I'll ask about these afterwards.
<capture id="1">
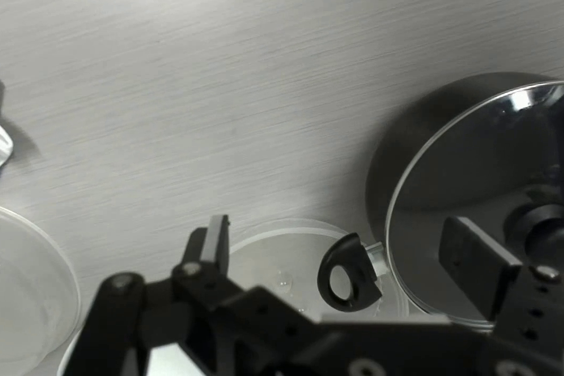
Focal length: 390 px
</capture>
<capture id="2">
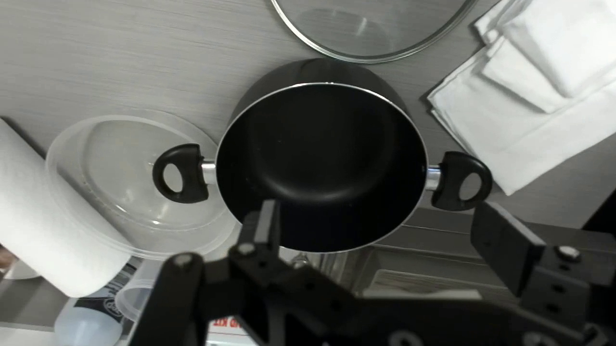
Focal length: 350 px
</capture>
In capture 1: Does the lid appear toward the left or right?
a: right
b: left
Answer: a
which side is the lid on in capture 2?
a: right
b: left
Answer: b
